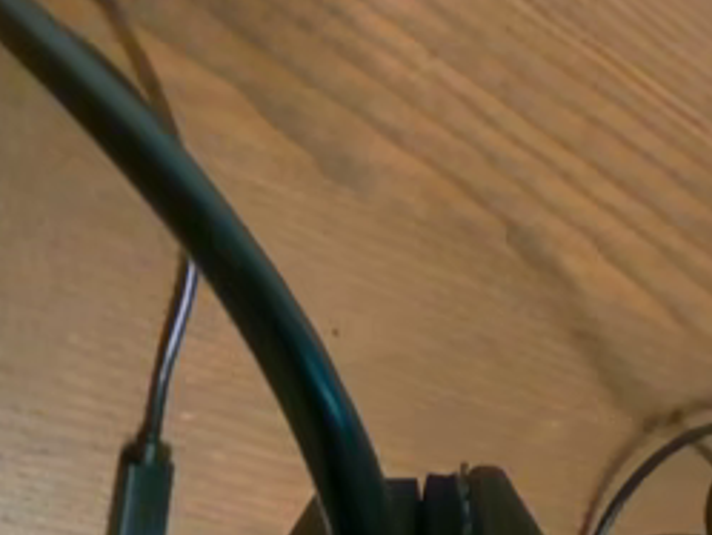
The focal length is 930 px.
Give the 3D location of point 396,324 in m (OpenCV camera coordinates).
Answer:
(0.014, 0.019, 0.317)

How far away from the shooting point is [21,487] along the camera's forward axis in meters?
0.263

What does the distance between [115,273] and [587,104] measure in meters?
0.190

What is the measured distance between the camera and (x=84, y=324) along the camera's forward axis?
26.8cm

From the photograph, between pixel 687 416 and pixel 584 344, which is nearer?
pixel 584 344

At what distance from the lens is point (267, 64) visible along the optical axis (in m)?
0.288

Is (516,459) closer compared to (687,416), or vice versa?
(516,459)

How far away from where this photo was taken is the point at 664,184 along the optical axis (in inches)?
14.82

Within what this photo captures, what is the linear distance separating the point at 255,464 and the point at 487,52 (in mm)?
162

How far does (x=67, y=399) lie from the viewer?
0.877ft

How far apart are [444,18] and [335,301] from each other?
106 mm

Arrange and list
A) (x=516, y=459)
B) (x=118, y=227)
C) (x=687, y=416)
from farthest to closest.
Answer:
(x=687, y=416) → (x=516, y=459) → (x=118, y=227)

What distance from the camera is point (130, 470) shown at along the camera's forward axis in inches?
10.87

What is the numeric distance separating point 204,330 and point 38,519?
67 millimetres

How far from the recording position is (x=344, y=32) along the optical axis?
11.83 inches

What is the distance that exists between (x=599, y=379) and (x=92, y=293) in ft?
0.650

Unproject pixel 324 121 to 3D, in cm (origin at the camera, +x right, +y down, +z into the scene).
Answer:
(-1.0, -4.7, 29.9)

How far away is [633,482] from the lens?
377 mm

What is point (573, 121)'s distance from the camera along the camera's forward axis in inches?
13.80

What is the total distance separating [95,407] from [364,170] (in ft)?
0.362

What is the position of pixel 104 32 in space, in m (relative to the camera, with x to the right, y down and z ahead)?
(-0.071, -0.067, 0.264)

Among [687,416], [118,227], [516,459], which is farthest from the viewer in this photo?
[687,416]

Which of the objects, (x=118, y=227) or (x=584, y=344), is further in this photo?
(x=584, y=344)
